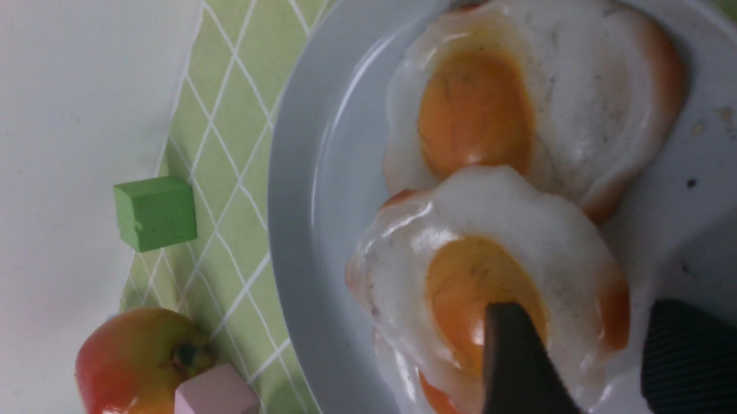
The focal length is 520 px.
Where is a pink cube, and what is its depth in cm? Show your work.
Position in the image: (216, 393)
Endpoints: (177, 389), (251, 389)
Size in pixels = 251 − 177 = 74 px
True size ≈ 4.2 cm
Depth = focal length × true size ÷ size in pixels = 520 × 4.2 ÷ 74 = 29.5 cm
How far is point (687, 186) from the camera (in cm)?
11.2
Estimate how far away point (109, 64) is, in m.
0.27
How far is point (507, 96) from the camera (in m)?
0.13
